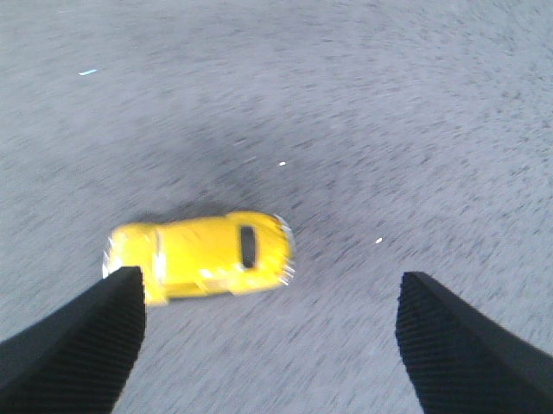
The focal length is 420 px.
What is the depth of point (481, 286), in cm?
24.9
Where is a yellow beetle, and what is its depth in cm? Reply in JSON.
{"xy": [238, 252], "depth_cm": 21.5}
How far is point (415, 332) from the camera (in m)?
0.106
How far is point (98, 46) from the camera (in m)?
0.315
